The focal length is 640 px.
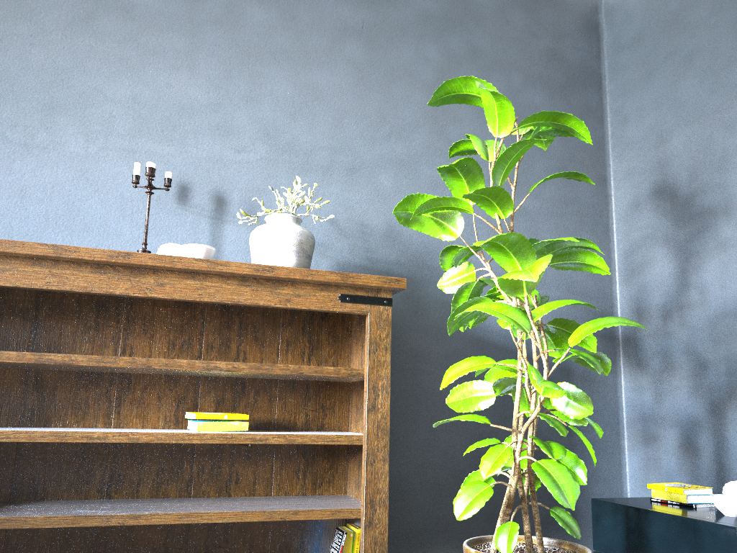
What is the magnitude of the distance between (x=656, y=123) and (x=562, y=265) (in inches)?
53.3

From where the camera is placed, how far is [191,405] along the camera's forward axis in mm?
2391

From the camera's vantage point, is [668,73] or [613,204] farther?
[613,204]

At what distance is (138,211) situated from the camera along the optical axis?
2495 millimetres

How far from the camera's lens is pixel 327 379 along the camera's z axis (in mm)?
2419

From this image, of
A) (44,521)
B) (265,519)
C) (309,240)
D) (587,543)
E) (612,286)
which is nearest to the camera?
(44,521)

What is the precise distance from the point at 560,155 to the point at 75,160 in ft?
7.35

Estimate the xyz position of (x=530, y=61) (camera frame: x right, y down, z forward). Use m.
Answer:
(0.83, -1.15, 3.27)

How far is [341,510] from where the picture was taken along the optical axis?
2.16 metres

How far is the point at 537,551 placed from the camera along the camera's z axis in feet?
6.36

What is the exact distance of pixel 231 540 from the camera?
7.71ft

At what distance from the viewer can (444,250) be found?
267 centimetres

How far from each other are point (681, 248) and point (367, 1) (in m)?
1.83

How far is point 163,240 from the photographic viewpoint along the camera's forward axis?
2506 mm

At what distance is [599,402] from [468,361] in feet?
4.45

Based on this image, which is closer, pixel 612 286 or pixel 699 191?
pixel 699 191

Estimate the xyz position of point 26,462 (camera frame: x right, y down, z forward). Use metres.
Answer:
(-1.17, 0.60, 2.18)

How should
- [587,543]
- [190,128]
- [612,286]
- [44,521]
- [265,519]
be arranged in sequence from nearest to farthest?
1. [44,521]
2. [265,519]
3. [190,128]
4. [587,543]
5. [612,286]

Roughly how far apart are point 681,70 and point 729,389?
1.44m

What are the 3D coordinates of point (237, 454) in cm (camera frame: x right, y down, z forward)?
(-50, 63, 241)

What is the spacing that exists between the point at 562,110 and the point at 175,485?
2.54 m

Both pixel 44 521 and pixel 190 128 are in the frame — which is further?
pixel 190 128

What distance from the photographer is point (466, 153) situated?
245 centimetres
